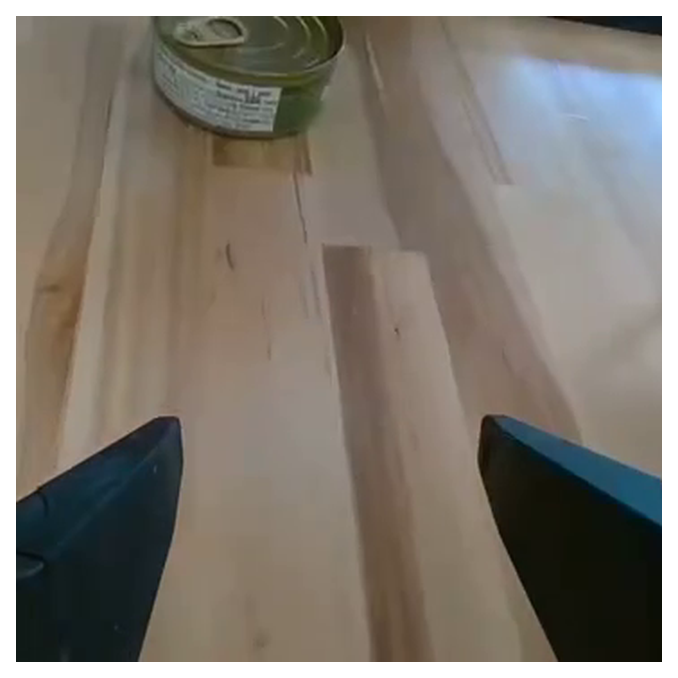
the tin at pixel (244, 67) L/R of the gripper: left
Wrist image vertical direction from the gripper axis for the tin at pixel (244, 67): up
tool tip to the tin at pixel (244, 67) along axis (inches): 7
